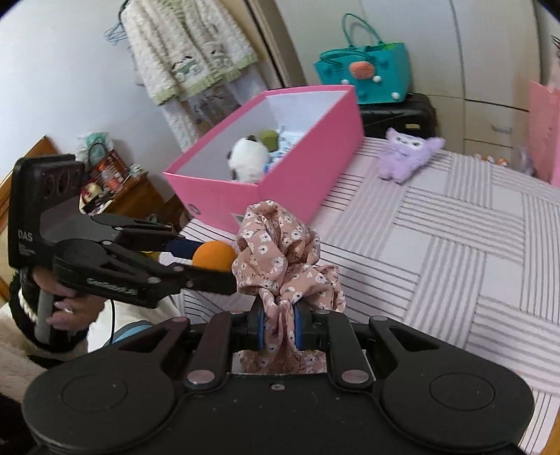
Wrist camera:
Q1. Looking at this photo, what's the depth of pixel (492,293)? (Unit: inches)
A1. 7.9 inches

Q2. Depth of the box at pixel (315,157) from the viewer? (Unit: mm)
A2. 323 millimetres

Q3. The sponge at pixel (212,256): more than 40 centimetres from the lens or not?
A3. no

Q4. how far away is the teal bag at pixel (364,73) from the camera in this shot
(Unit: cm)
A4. 69.7 centimetres

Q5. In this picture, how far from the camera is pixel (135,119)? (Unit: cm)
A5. 135.4 centimetres

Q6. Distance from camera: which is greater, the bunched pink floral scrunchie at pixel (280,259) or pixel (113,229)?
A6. pixel (113,229)

